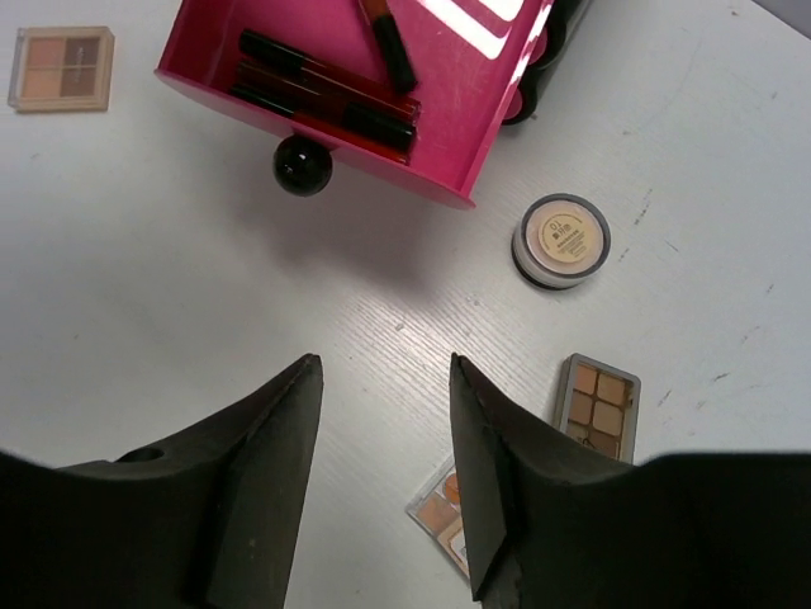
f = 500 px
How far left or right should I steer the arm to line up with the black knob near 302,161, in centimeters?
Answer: Left 4.7 cm.
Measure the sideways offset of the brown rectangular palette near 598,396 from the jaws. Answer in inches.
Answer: Right 5.2 in.
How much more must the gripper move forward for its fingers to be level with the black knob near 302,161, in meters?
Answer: 0.135 m.
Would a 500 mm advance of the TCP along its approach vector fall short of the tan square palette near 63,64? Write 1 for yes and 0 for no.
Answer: 0
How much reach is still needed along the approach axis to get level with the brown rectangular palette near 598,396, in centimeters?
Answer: 8.0 cm.
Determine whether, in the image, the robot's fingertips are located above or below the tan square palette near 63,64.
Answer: Below.
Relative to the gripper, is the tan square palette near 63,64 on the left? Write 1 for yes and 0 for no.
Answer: 1
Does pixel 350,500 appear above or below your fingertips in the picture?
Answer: Below.
